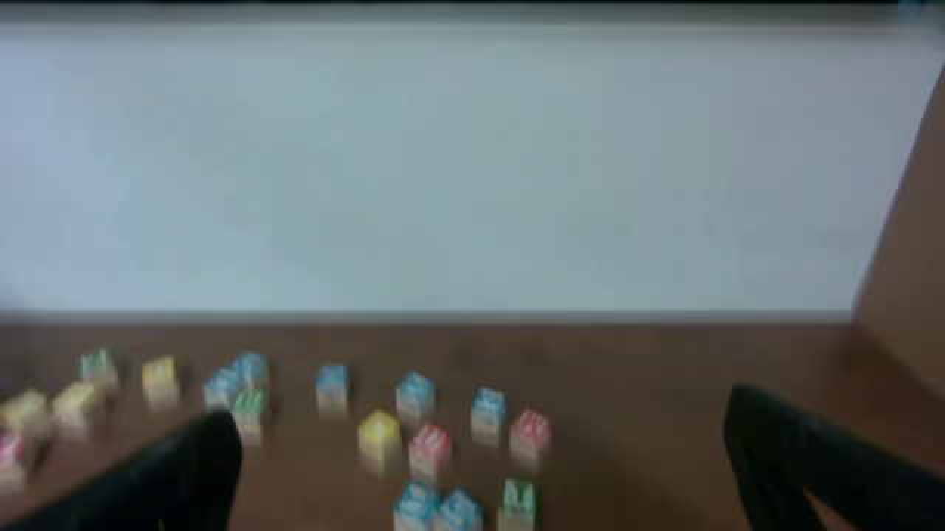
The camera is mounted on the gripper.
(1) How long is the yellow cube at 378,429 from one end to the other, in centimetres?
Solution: 5.6 centimetres.
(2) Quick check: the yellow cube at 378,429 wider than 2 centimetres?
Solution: Yes.
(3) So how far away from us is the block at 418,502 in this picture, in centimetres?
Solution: 39.6 centimetres.
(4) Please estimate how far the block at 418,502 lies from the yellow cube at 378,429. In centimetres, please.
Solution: 8.7 centimetres.
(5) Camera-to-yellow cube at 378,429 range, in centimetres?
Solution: 46.0 centimetres.
